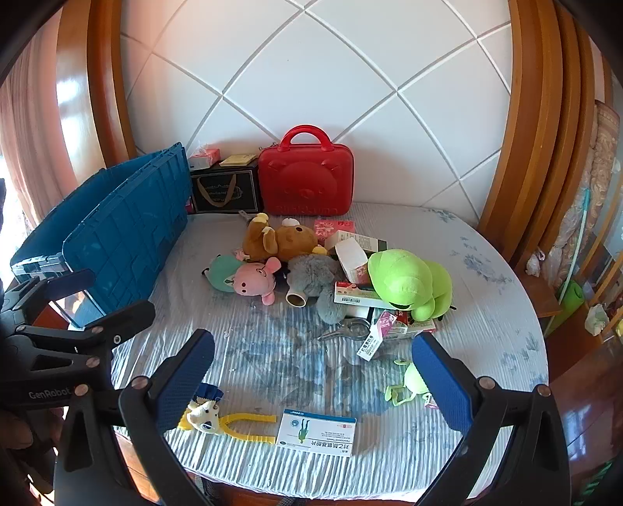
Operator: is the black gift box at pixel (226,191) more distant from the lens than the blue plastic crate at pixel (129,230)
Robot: Yes
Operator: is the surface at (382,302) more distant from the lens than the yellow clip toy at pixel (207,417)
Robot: Yes
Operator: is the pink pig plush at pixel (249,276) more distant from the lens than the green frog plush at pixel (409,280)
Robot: Yes
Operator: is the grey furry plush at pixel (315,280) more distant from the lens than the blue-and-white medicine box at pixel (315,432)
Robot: Yes
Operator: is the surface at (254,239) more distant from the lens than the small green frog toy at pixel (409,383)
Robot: Yes
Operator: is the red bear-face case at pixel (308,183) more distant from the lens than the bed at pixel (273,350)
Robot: Yes
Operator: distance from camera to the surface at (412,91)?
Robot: 0.589 m
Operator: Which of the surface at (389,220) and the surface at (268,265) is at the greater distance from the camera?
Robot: The surface at (389,220)
